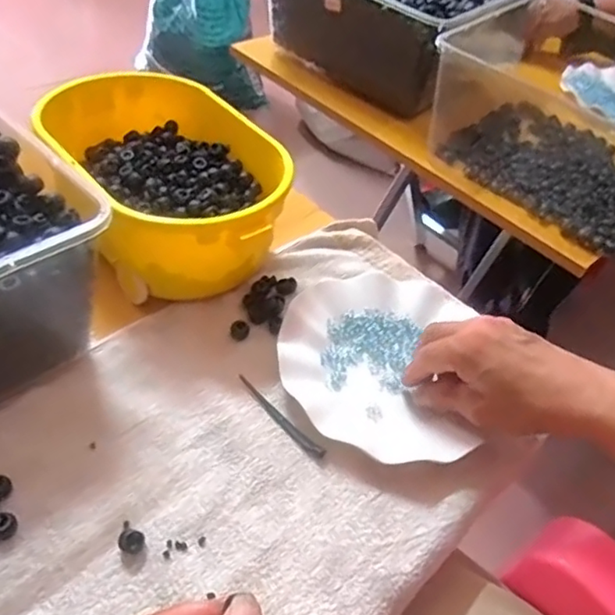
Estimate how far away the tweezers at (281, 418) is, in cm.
45.6
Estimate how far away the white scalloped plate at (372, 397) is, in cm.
49.9
